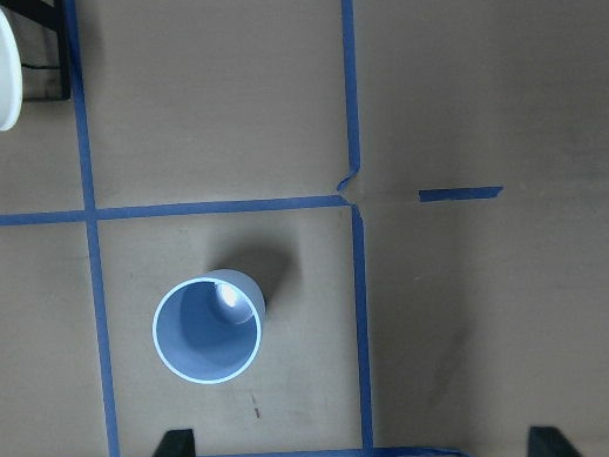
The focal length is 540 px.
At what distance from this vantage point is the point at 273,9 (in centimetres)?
46.9

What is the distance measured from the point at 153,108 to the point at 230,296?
0.18 m

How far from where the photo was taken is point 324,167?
481 millimetres

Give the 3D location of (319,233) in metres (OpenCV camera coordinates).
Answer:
(0.014, 0.004, 0.488)

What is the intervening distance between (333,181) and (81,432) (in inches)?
13.24

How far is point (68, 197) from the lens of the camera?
0.49 metres

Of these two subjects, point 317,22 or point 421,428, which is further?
point 421,428

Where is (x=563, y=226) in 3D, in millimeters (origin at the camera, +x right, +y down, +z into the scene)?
(231, -2, 475)

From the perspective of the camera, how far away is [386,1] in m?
0.46

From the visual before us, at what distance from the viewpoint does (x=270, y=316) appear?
49.9 centimetres

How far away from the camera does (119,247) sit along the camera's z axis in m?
0.50

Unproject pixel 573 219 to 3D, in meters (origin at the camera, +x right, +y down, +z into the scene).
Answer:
(0.239, -0.008, 0.474)

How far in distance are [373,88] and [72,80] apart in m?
0.26

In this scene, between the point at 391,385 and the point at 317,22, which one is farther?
the point at 391,385

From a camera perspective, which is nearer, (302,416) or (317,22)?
(317,22)

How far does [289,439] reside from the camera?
510 millimetres

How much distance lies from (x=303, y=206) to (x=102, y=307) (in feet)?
0.68

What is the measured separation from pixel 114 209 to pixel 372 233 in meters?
0.23

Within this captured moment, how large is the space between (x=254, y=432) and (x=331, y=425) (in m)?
0.07

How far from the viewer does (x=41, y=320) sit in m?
0.51

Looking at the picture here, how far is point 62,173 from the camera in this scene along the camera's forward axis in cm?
49.3
